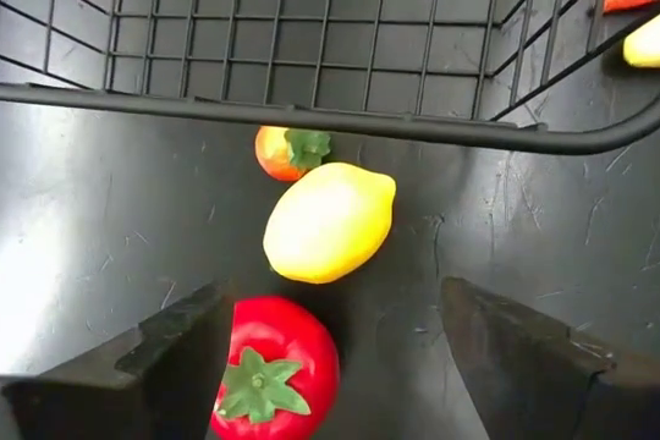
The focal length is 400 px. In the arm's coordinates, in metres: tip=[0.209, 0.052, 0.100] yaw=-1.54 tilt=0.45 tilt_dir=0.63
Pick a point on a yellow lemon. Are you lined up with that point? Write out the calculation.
Yellow lemon: pixel (330, 223)
Spot straight below the gripper: (375, 262)
Offset right in the picture ≈ -0.015 m
Offset up in the picture ≈ 0.020 m
Picture right, in the arm's axes = (cos(yaw), sin(yaw)) = (cos(-1.54), sin(-1.54)) = (0.031, -1.000)
Picture up, in the arm's axes = (-sin(yaw), cos(yaw)) = (1.000, 0.031)
Move = offset right × picture right + offset up × picture up = -0.015 × (0.031, -1.000) + 0.020 × (1.000, 0.031) = (0.020, 0.016) m
Goal = tip + move = (0.209, 0.052) + (0.020, 0.016) = (0.229, 0.068) m
Length of the move = √(0.020² + 0.016²) = 0.026 m
Lined up (within 0.02 m)? 0.026 ≥ 0.02, so no
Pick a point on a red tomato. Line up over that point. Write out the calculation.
Red tomato: pixel (276, 372)
Spot straight below the gripper: (375, 262)
Offset right in the picture ≈ -0.035 m
Offset up in the picture ≈ -0.042 m
Picture right, in the arm's axes = (cos(yaw), sin(yaw)) = (cos(-1.54), sin(-1.54)) = (0.031, -1.000)
Picture up, in the arm's axes = (-sin(yaw), cos(yaw)) = (1.000, 0.031)
Move = offset right × picture right + offset up × picture up = -0.035 × (0.031, -1.000) + (-0.042) × (1.000, 0.031) = (-0.043, 0.034) m
Goal = tip + move = (0.209, 0.052) + (-0.043, 0.034) = (0.166, 0.086) m
Length of the move = √((-0.043)² + 0.034²) = 0.055 m
Lined up already (within 0.02 m)? 0.055 ≥ 0.02, so no
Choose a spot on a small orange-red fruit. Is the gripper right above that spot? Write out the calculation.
Small orange-red fruit: pixel (290, 150)
Spot straight below the gripper: (375, 262)
Offset right in the picture ≈ -0.037 m
Offset up in the picture ≈ 0.056 m
Picture right, in the arm's axes = (cos(yaw), sin(yaw)) = (cos(-1.54), sin(-1.54)) = (0.031, -1.000)
Picture up, in the arm's axes = (-sin(yaw), cos(yaw)) = (1.000, 0.031)
Move = offset right × picture right + offset up × picture up = -0.037 × (0.031, -1.000) + 0.056 × (1.000, 0.031) = (0.055, 0.039) m
Goal = tip + move = (0.209, 0.052) + (0.055, 0.039) = (0.264, 0.091) m
Length of the move = √(0.055² + 0.039²) = 0.067 m
Lined up (within 0.02 m)? 0.067 ≥ 0.02, so no
